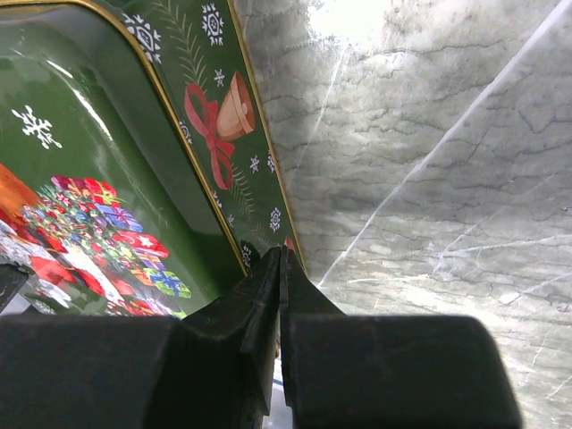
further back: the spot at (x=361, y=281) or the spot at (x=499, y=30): The spot at (x=361, y=281).
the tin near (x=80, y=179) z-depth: 0.095m.
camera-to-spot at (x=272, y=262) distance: 0.124m.
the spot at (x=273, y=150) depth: 0.145m.
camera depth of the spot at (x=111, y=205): 0.099m.
